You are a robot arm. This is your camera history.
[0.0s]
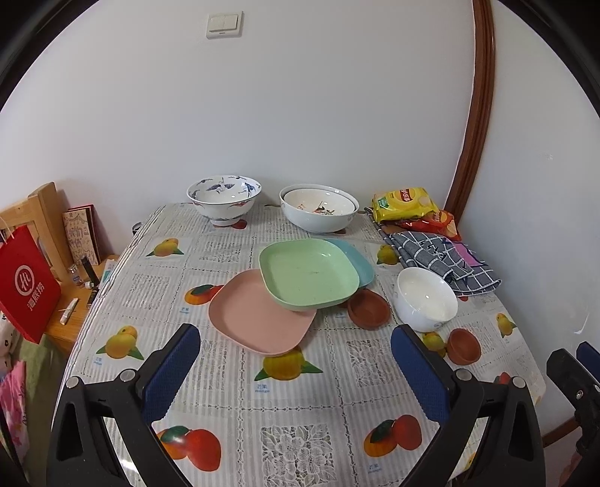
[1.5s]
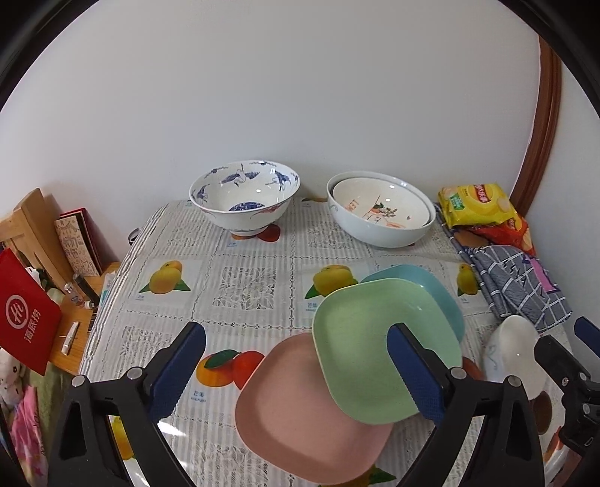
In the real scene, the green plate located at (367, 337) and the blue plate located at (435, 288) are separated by 14.3 cm, point to point.
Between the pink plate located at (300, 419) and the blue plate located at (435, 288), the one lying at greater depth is the blue plate.
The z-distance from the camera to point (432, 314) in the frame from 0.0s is 34.4 cm.
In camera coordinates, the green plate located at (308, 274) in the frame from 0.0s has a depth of 37.2 cm.
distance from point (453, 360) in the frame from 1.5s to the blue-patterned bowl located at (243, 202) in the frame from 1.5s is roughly 40.7 cm
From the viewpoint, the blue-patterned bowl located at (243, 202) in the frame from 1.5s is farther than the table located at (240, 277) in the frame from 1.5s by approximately 10.0 cm.
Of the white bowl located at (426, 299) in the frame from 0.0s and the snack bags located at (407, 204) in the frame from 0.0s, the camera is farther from the snack bags.
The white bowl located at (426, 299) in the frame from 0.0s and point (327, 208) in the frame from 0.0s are 36.0 cm apart.
